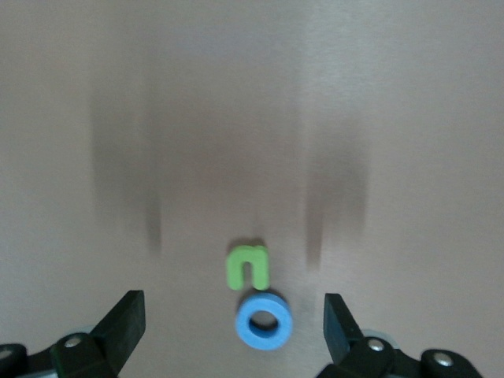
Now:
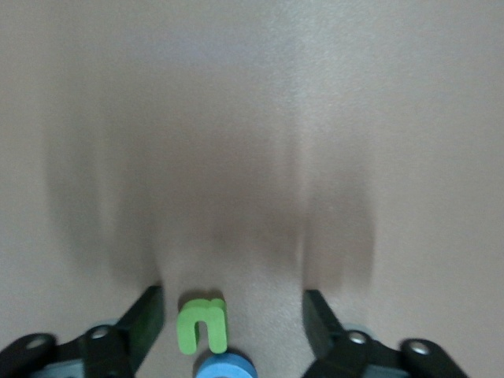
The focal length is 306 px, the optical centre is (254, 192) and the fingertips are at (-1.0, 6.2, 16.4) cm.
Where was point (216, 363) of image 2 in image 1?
[258, 298]
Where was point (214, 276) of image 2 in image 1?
[258, 226]
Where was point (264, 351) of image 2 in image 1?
[298, 293]
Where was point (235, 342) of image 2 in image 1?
[274, 283]
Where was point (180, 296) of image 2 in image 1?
[228, 242]
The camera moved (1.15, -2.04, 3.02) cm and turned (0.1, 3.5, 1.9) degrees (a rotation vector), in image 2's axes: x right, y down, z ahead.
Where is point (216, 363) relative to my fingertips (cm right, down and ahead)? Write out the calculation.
Match in image 1: (258, 298)
Lens distortion: small
With the camera's turn undone = (258, 298) rotated by (-0.1, -3.5, -1.9) degrees = (243, 299)
Disparity in y = 299 − 363 = -64 px
Pixels from centre = 299 − 192 = 107 px
Depth = (focal length × move down − pixels from centre × move ahead) ÷ disparity = (306 × (-2.04) − 107 × 3.02) ÷ (-64) = (-624.24 − 323.14) ÷ (-64) = -947.38 ÷ (-64) = 14.8 cm
Right of the camera = (x − centre x) × depth ÷ focal length = (216 − 254) × 14.8 ÷ 306 = -1.8 cm
Down from the camera = (y − centre y) × depth ÷ focal length = (363 − 192) × 14.8 ÷ 306 = 8.3 cm
From the fingertips = (right, down, depth) − fingertips = (-1.8, 8.3, 14.8) − (-1.0, 6.2, 16.4) = (-0.8, 2.1, -1.6) cm
Between the fingers? no
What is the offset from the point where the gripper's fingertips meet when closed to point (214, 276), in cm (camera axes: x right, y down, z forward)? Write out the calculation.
Match in image 1: (258, 226)
Lens distortion: small
With the camera's turn undone = (258, 226) rotated by (-0.1, -3.5, -1.9) degrees = (240, 227)
Disparity in y = 227 − 276 = -49 px
Pixels from centre = 227 − 192 = 35 px
Depth = (focal length × move down − pixels from centre × move ahead) ÷ disparity = (306 × (-2.04) − 35 × 3.02) ÷ (-49) = (-624.24 − 105.7) ÷ (-49) = -729.94 ÷ (-49) = 14.9 cm
Right of the camera = (x − centre x) × depth ÷ focal length = (214 − 254) × 14.9 ÷ 306 = -1.9 cm
Down from the camera = (y − centre y) × depth ÷ focal length = (276 − 192) × 14.9 ÷ 306 = 4.1 cm
From the fingertips = (right, down, depth) − fingertips = (-1.9, 4.1, 14.9) − (-1.0, 6.2, 16.4) = (-0.9, -2.1, -1.5) cm
Between the fingers? no
